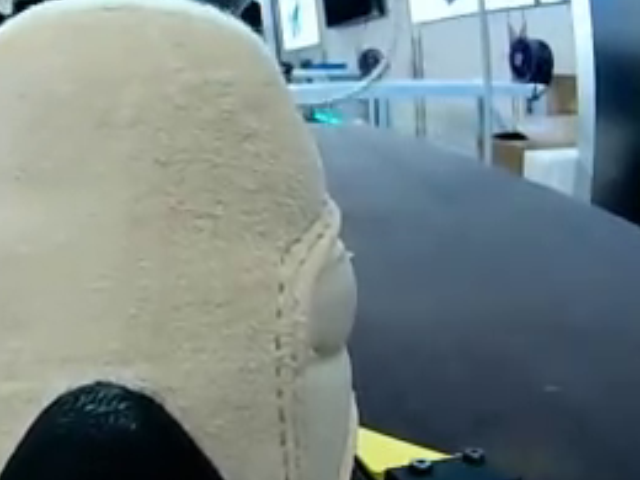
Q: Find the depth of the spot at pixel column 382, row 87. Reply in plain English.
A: The spot at pixel column 382, row 87 has a depth from the camera of 237.7 cm.
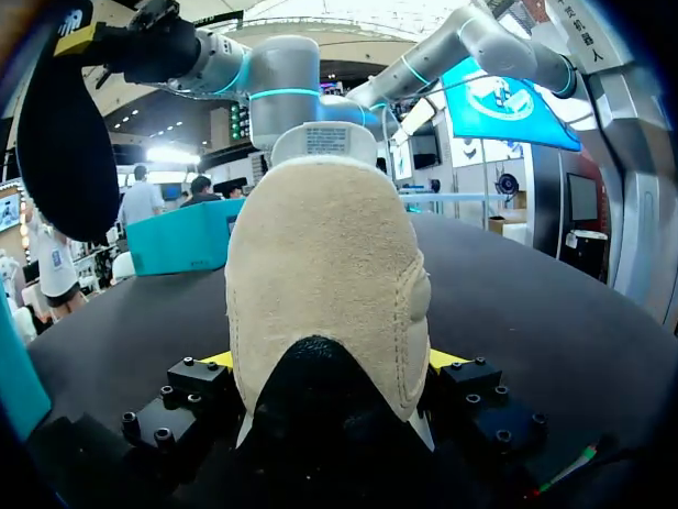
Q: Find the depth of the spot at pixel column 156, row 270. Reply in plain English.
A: The spot at pixel column 156, row 270 has a depth from the camera of 43.8 cm.
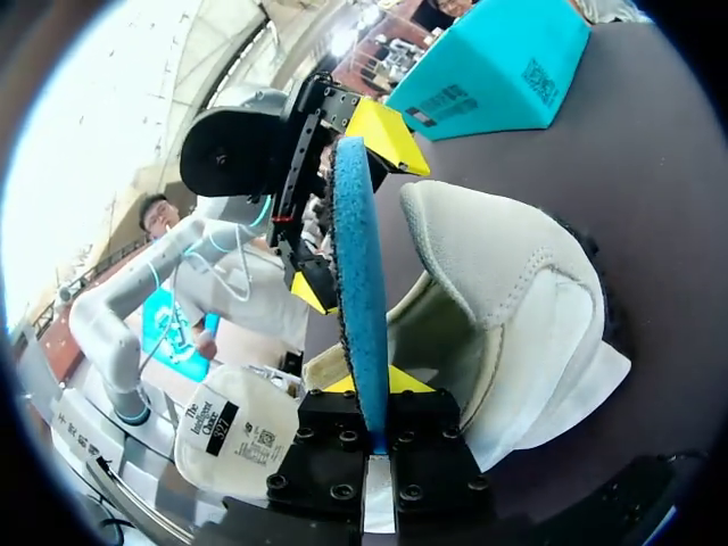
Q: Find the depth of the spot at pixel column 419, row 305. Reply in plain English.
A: The spot at pixel column 419, row 305 has a depth from the camera of 11.9 cm.
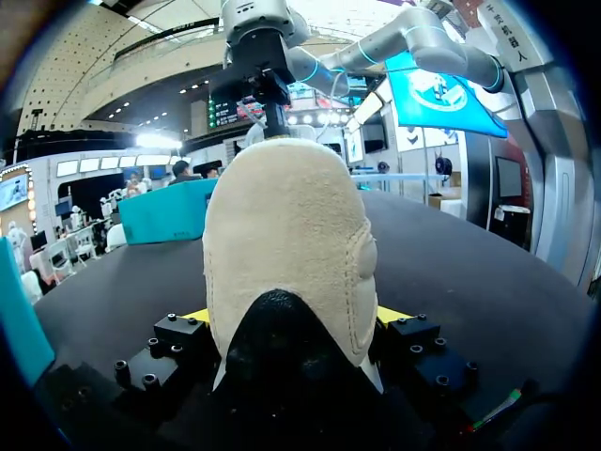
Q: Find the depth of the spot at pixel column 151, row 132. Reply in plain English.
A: The spot at pixel column 151, row 132 has a depth from the camera of 452.5 cm.
